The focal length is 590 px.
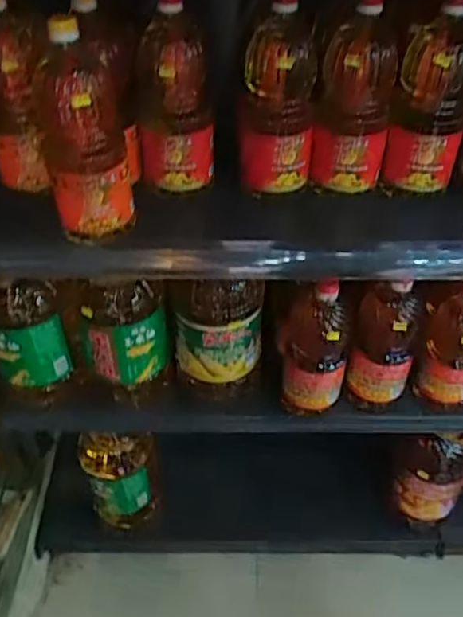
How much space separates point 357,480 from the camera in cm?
134.7

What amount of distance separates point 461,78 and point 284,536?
1.033 metres

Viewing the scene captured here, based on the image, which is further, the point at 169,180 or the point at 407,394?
the point at 407,394

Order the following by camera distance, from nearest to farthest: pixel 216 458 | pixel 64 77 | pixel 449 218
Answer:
pixel 64 77 → pixel 449 218 → pixel 216 458

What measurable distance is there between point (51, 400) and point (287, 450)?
53.5 cm

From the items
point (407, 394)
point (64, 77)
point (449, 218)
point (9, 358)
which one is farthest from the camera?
point (407, 394)

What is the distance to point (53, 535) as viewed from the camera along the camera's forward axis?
4.462ft

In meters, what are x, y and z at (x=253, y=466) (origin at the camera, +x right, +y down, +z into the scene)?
(0.048, 0.357, 1.328)

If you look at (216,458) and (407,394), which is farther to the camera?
(216,458)

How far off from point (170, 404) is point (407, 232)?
51.5cm

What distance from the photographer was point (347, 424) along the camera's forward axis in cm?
105.4

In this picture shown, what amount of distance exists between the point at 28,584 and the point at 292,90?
1.195m

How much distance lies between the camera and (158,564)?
4.768ft

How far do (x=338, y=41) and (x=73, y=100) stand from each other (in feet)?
1.078

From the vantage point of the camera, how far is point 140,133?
791 mm

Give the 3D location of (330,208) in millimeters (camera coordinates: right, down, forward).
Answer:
(141, -142, 836)

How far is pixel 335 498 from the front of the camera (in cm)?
135.9

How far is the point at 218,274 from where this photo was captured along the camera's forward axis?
83.2 centimetres

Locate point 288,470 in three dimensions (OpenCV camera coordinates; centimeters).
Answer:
(13.1, 36.8, 134.1)

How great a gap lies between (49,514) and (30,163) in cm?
87.4

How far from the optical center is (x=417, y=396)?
3.444ft

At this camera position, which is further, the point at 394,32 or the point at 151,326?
the point at 151,326

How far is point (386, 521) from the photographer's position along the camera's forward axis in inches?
53.63
